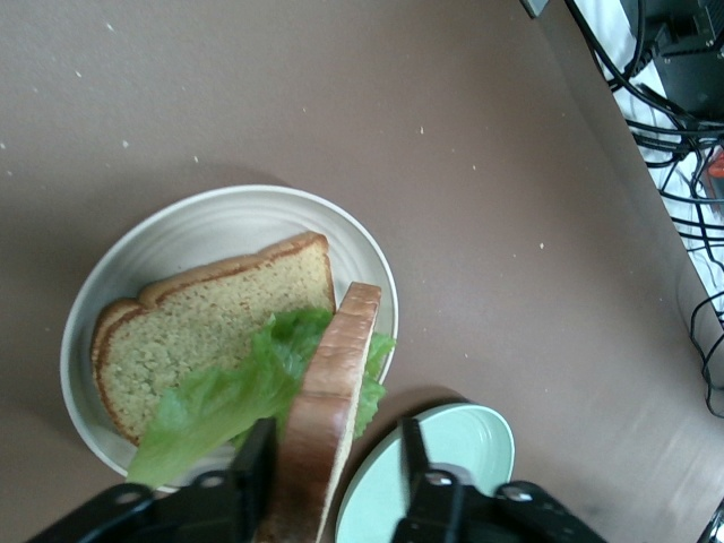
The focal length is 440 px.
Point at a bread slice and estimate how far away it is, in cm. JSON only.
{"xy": [195, 319], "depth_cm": 24.2}
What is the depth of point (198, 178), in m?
0.248
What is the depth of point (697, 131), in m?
0.447
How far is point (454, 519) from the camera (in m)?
0.095
